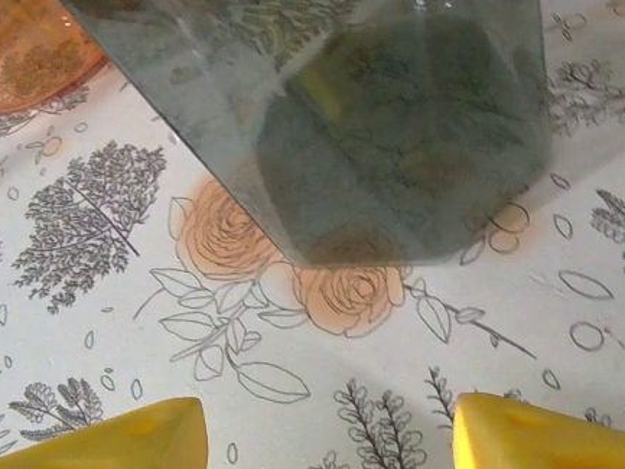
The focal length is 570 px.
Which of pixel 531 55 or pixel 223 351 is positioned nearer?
pixel 531 55

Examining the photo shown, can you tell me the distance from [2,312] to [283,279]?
3.93 inches

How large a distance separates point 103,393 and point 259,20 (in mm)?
118

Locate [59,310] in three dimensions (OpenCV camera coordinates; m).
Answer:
(-0.077, 0.023, 0.175)

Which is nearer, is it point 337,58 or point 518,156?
point 337,58

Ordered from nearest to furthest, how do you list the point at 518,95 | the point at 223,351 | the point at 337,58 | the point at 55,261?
the point at 337,58, the point at 518,95, the point at 223,351, the point at 55,261

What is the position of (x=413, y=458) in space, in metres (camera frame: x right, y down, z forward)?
(0.021, 0.046, 0.118)

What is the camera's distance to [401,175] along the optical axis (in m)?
0.105

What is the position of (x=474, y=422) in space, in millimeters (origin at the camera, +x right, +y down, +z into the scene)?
(24, 27, 83)

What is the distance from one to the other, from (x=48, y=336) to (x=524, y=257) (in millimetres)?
137

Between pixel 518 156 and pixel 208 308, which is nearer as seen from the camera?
pixel 518 156

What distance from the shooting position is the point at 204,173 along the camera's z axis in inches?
7.05

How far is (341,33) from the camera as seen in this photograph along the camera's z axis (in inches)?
3.09

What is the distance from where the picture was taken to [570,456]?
0.071 meters

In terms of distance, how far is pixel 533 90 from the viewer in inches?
4.21

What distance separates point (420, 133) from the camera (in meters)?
0.099

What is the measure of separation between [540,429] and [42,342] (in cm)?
14.7

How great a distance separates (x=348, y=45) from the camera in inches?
3.17

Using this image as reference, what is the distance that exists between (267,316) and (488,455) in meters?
0.078

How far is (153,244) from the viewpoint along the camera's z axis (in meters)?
0.173

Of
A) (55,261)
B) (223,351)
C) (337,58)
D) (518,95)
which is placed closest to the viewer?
(337,58)

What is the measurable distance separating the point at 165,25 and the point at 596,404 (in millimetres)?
103

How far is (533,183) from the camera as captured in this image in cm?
13.5
